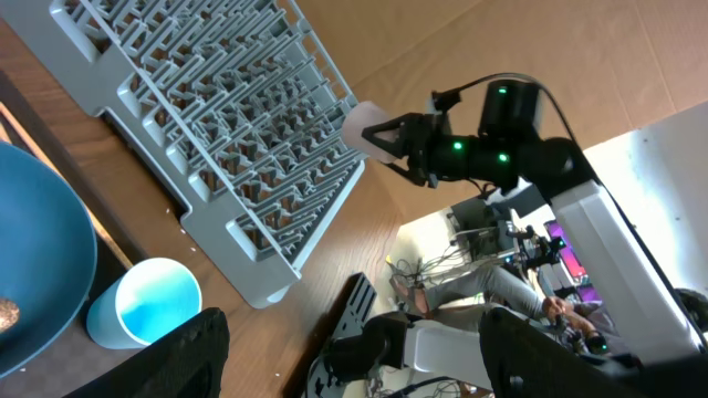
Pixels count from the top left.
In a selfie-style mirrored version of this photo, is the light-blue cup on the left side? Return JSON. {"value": "no"}
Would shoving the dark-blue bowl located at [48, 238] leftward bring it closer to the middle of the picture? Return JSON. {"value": "no"}
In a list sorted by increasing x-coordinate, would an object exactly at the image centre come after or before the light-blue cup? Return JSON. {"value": "after"}
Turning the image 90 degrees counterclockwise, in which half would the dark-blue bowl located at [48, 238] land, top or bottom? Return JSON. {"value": "bottom"}
